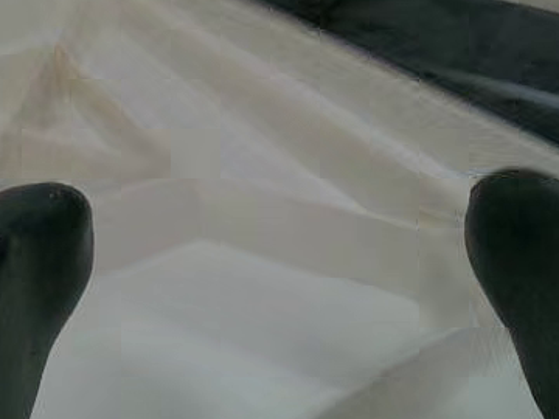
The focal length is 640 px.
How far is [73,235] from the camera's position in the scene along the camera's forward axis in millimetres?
95

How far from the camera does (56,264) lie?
3.43 inches

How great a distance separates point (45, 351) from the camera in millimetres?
90

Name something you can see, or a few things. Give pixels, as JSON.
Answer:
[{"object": "ribbed underside", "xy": [188, 292]}]

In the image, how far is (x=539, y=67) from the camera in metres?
0.384

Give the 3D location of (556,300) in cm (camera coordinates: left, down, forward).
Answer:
(-3.5, 1.1, 8.4)

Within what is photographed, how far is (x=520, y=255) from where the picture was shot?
92mm

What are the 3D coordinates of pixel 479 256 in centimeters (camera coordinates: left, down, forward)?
(-3.1, 0.7, 10.5)

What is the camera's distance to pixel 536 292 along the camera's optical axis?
0.292ft

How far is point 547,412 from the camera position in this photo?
0.291 ft

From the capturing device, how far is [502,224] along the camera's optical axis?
9.7cm
